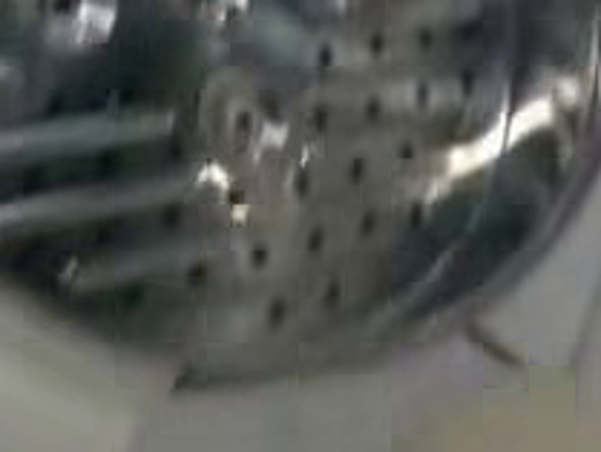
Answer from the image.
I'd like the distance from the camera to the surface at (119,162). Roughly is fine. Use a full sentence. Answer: The camera is separated from the surface at (119,162) by 36 cm.
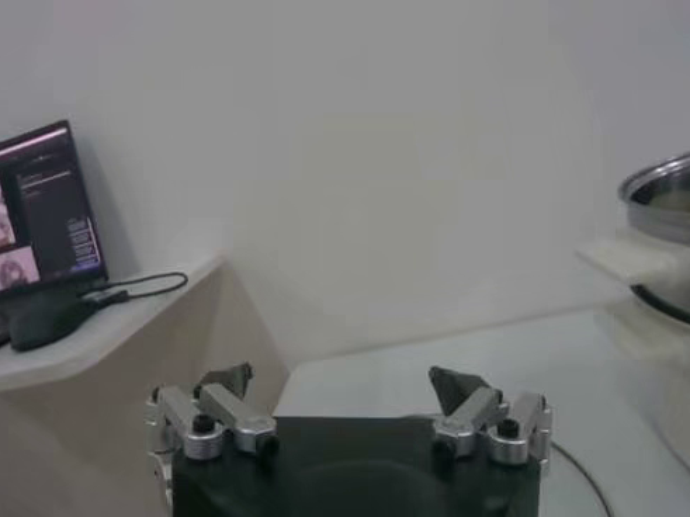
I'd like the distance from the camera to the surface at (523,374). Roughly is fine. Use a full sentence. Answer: The camera is separated from the surface at (523,374) by 55 cm.
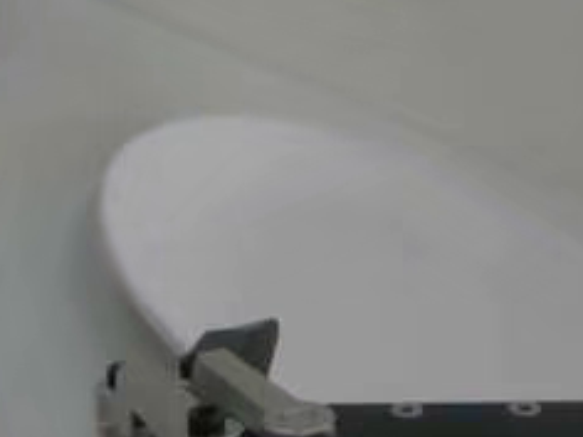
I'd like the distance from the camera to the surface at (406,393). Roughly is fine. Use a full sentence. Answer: The camera is separated from the surface at (406,393) by 34 cm.
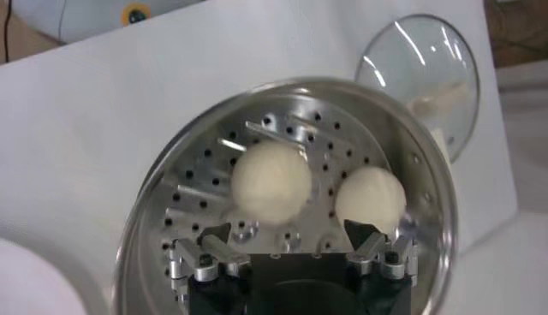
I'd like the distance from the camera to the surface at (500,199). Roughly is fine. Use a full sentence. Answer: The camera is separated from the surface at (500,199) by 61 cm.
